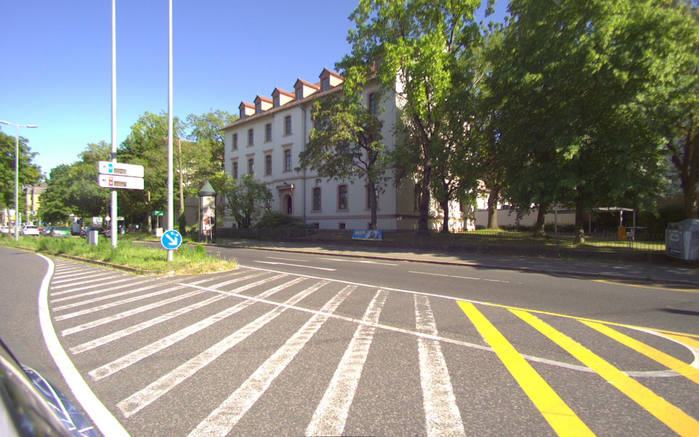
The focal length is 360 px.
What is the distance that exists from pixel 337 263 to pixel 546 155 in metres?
12.4

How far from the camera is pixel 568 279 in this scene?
10939 mm

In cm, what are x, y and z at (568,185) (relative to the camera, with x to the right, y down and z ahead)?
(913, -125, 1477)

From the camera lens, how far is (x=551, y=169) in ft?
54.0

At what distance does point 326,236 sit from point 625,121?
20.9m

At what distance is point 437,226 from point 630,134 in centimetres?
2046

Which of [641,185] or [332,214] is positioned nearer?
[641,185]

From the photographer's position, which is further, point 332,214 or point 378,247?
point 332,214

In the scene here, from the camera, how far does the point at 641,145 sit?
48.0 ft

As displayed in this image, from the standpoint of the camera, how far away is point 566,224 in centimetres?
4085

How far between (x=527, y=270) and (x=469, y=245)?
5973 mm

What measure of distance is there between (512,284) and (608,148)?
10035 mm

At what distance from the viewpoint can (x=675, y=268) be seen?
12.2 m

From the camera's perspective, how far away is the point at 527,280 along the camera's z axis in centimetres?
1048

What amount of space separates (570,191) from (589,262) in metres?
2.95

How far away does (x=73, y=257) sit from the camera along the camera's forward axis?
15.6 metres

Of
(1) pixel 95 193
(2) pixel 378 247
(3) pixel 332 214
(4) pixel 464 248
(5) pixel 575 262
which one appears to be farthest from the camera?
(1) pixel 95 193

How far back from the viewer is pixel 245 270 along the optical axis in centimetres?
1171

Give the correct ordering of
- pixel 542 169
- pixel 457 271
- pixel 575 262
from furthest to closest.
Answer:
pixel 542 169, pixel 575 262, pixel 457 271

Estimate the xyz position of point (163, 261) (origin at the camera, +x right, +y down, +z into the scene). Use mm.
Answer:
(-5791, 1388, 11648)

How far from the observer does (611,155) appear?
50.0 feet

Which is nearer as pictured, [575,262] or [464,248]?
[575,262]

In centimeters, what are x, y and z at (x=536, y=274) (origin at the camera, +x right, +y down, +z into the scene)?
(655, 188, 1238)
